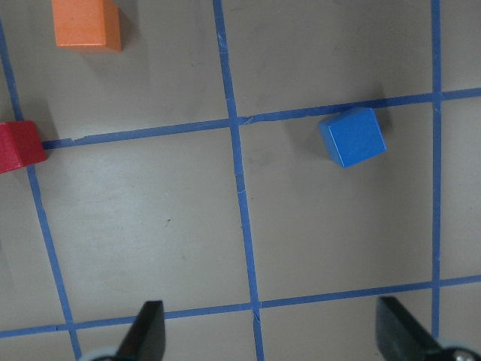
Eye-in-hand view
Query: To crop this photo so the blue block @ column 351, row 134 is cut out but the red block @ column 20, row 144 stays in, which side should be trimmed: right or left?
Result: right
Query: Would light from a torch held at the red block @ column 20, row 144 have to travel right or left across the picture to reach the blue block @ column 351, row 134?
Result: right
